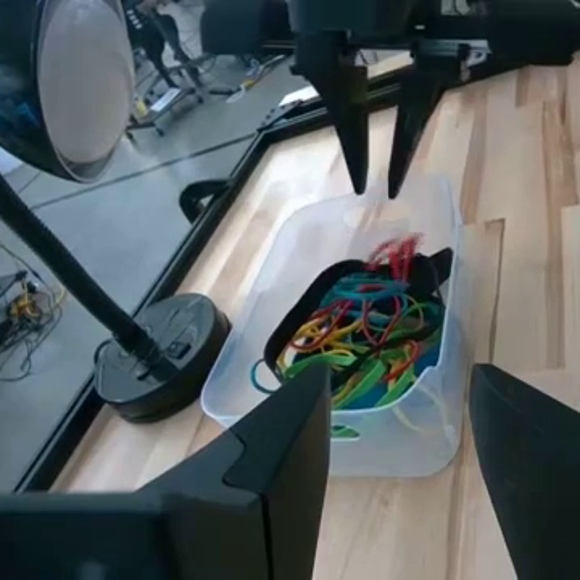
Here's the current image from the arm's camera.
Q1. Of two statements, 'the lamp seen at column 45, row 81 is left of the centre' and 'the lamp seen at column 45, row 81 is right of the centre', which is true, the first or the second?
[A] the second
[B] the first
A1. B

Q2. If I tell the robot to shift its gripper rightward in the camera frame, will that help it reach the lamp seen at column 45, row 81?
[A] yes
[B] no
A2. B

